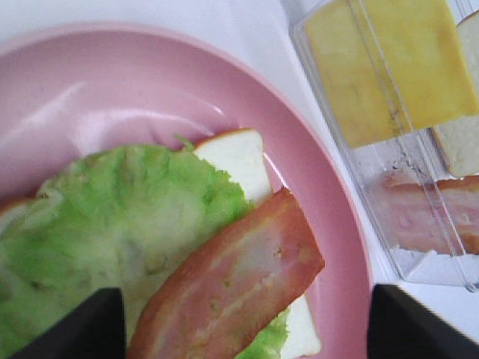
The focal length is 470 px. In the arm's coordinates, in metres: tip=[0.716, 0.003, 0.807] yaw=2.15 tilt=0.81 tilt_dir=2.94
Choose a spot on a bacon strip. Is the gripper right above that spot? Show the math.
Bacon strip: pixel (235, 283)
Spot straight below the gripper: (169, 311)
Offset right in the image ~ 0.033 m
Offset up in the image ~ 0.008 m
Image right, in the arm's axes = (cos(yaw), sin(yaw)) = (cos(2.15), sin(2.15)) = (-0.547, 0.837)
Image up, in the arm's axes = (-sin(yaw), cos(yaw)) = (-0.837, -0.547)
Move = offset right * image right + offset up * image up = 0.033 * (-0.547, 0.837) + 0.008 * (-0.837, -0.547) = (-0.025, 0.023) m
New position = tip + move = (0.716, 0.003) + (-0.025, 0.023) = (0.691, 0.026) m
Distance to move = sqrt((-0.025)**2 + 0.023**2) = 0.034 m
Lined up (within 0.02 m)? 0.034 >= 0.02, so no
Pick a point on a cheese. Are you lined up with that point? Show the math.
Cheese: pixel (411, 18)
Spot straight below the gripper: (169, 311)
Offset right in the image ~ 0.112 m
Offset up in the image ~ 0.133 m
Image right, in the arm's axes = (cos(yaw), sin(yaw)) = (cos(2.15), sin(2.15)) = (-0.547, 0.837)
Image up, in the arm's axes = (-sin(yaw), cos(yaw)) = (-0.837, -0.547)
Move = offset right * image right + offset up * image up = 0.112 * (-0.547, 0.837) + 0.133 * (-0.837, -0.547) = (-0.173, 0.021) m
New position = tip + move = (0.716, 0.003) + (-0.173, 0.021) = (0.543, 0.024) m
Distance to move = sqrt((-0.173)**2 + 0.021**2) = 0.174 m
Lined up (within 0.02 m)? 0.174 >= 0.02, so no
